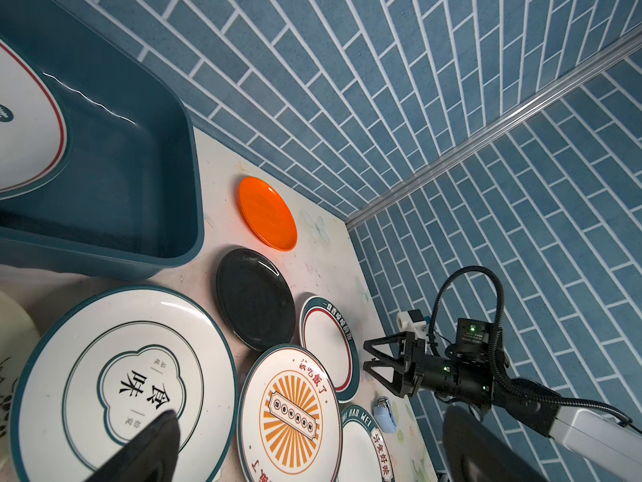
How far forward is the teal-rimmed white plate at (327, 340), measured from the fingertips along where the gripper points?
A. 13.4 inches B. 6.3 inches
A
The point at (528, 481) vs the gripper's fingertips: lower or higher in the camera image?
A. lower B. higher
A
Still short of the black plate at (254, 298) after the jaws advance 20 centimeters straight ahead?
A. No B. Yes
B
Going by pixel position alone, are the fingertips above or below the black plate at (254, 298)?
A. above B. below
B
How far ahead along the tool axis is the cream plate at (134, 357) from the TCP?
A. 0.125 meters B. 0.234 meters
A
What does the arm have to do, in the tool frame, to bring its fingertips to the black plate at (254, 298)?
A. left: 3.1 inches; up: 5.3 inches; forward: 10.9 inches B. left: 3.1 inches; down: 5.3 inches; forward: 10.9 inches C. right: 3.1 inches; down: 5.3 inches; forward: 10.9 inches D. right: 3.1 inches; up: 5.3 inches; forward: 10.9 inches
B
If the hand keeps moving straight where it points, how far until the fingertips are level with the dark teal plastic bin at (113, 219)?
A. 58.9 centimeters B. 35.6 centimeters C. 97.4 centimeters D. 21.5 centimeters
D
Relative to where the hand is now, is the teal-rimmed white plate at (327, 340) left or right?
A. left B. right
B
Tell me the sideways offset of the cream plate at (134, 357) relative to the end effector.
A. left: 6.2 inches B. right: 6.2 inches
A
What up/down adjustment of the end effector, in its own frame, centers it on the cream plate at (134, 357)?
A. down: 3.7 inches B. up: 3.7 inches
A
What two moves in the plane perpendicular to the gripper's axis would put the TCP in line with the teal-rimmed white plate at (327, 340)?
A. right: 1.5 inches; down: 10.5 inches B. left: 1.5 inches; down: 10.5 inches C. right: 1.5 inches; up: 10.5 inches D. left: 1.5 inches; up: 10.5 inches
A
